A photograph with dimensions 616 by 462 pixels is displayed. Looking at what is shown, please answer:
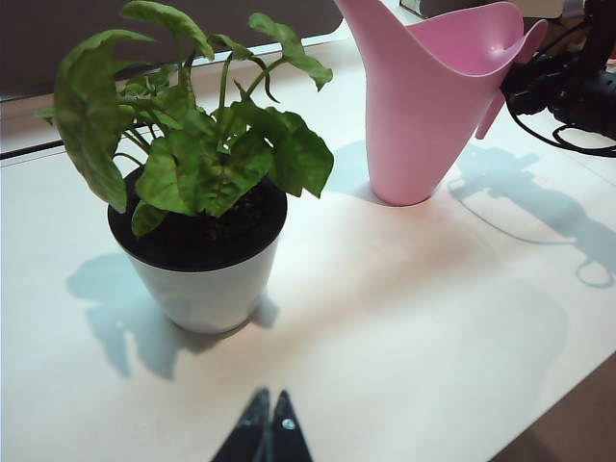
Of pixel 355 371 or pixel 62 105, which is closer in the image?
pixel 62 105

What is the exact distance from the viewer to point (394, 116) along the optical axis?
43.8 cm

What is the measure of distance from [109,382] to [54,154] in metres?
0.335

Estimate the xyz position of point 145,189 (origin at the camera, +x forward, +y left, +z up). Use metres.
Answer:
(0.226, 0.088, 0.022)

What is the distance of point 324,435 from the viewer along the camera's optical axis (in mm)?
350

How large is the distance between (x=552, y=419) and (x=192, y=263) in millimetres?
333

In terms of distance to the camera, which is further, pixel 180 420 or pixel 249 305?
pixel 249 305

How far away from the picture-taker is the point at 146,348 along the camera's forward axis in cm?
38.7

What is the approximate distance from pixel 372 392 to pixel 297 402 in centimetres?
6.5

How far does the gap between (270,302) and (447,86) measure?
0.860 feet

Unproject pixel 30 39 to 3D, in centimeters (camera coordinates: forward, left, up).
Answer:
(57.7, 37.8, 25.4)

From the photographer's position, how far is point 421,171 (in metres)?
0.493

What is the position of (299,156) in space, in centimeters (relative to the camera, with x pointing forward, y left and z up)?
(27.1, 1.0, 4.7)

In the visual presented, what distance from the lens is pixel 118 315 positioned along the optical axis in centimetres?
40.8

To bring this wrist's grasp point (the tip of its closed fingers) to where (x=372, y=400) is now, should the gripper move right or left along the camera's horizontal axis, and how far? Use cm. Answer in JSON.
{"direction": "right", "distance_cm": 5.7}

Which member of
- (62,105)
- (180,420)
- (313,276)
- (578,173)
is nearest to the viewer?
(62,105)

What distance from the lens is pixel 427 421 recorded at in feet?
1.202

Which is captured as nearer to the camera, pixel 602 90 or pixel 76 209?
pixel 602 90

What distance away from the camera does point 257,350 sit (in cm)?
39.6

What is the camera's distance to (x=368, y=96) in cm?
45.3

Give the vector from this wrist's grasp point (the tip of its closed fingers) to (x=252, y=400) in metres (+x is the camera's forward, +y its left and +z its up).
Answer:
(0.269, 0.044, -0.102)

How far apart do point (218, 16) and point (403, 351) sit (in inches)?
23.19

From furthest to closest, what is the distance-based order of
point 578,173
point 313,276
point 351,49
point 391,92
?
point 351,49 > point 578,173 > point 313,276 > point 391,92

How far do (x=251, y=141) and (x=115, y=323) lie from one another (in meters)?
0.241

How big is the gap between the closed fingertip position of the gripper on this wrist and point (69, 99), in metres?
0.180

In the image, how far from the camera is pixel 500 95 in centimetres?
46.4

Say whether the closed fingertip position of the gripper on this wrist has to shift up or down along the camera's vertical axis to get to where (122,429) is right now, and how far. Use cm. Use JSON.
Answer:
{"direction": "down", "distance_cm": 11.5}
